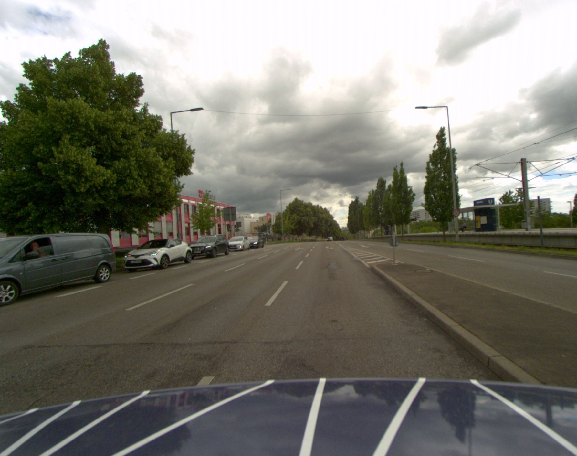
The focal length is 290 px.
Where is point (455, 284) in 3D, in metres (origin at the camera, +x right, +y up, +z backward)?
(4.41, -1.48, -7.23)

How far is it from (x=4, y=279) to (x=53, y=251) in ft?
5.11

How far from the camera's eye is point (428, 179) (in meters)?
25.8

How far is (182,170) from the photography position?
63.5ft

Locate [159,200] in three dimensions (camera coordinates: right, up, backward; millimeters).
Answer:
(-6922, 1511, -17293)

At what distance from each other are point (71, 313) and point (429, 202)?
25.3 m

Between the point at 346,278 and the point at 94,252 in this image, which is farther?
the point at 94,252

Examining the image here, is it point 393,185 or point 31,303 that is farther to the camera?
point 393,185

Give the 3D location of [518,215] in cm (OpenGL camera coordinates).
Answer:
(3648, 193, -4233)

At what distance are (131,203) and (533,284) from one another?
730 inches

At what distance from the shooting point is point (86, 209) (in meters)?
14.9

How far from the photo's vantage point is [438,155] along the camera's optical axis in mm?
24799

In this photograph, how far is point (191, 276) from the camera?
12.6 m

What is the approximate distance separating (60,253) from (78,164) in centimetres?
498

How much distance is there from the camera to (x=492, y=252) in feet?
51.1

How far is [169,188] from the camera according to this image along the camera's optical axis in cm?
1703

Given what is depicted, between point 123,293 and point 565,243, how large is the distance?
2516 cm

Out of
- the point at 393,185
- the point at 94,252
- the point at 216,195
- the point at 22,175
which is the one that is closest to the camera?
the point at 94,252

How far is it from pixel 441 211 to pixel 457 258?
1191 centimetres

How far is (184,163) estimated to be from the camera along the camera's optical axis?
61.8 feet

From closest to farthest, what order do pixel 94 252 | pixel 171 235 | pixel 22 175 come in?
pixel 94 252, pixel 22 175, pixel 171 235

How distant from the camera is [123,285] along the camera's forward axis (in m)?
11.1

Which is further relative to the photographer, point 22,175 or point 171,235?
point 171,235
